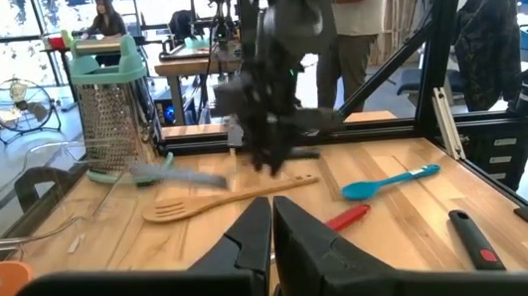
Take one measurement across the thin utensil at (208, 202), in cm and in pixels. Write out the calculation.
Real size ≈ 24.6 cm
Edges: (142, 215), (291, 188)
Size in pixels = √((291 - 142)² + (215 - 188)²) = 151 px
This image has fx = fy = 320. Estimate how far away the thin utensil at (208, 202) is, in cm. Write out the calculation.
Depth = focal length · real size / size in pixels = 320 · 24.6 / 151 = 52.1 cm
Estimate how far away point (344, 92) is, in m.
1.980
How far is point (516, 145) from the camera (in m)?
0.696
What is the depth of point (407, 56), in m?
0.622
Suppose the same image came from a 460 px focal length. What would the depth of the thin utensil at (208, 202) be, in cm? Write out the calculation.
Depth = focal length · real size / size in pixels = 460 · 24.6 / 151 = 74.9 cm
